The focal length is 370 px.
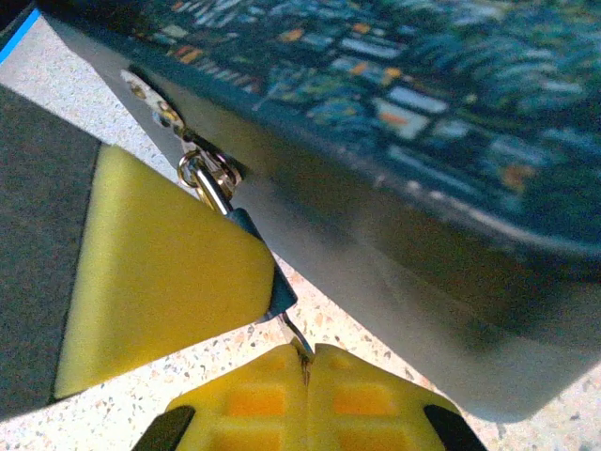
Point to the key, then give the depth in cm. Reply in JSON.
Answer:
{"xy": [295, 334], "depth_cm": 8.9}

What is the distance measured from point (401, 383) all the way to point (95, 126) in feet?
0.971

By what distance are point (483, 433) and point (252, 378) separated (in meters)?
0.078

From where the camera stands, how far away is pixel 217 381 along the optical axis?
73mm

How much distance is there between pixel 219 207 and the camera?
0.286ft

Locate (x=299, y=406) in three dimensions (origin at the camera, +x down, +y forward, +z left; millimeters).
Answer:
(31, 63, 0)

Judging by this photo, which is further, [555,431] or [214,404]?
[555,431]

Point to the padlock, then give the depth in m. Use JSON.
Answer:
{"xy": [280, 293], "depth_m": 0.082}

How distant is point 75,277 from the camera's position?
48 millimetres

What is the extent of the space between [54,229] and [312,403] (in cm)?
4.8

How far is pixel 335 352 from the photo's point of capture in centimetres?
8.6

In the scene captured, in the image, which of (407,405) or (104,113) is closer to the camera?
(407,405)

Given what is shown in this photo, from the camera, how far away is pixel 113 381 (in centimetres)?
17.5

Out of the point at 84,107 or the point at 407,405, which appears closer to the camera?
the point at 407,405

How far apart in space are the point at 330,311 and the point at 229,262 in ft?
0.269

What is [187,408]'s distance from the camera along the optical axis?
0.063 m

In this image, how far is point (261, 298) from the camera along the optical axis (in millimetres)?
76

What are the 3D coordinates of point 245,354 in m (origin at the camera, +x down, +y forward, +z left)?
(0.051, 0.150, 0.023)

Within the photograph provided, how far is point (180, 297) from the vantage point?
0.058 metres
